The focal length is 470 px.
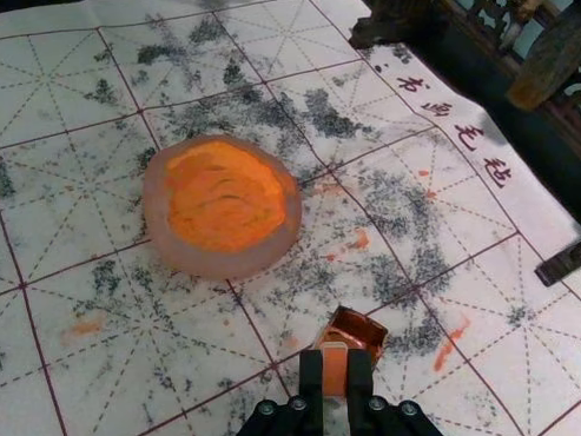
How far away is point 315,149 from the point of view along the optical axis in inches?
13.09

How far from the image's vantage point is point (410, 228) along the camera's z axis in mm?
300

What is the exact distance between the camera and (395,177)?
320 mm

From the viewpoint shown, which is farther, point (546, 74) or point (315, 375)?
point (546, 74)

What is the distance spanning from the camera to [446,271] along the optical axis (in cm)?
28.8

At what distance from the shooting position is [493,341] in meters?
0.266

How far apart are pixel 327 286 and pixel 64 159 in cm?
18.3

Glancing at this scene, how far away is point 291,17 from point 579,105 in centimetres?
25.2

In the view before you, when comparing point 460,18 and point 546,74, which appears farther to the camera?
point 460,18

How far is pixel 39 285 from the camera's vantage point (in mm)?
252

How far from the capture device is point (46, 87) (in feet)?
1.077

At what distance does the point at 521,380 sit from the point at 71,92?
0.344m

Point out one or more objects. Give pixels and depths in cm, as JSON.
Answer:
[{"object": "block", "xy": [336, 370], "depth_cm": 15.2}, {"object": "box", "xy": [371, 336], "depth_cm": 22.3}]

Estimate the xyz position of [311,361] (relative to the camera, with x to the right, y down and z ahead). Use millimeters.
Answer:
(7, 46, 150)

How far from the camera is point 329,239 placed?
0.944 feet

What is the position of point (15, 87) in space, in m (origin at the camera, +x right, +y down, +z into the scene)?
(-0.188, -0.089, 0.324)

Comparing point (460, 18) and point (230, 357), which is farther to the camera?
point (460, 18)

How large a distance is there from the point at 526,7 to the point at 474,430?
0.851ft
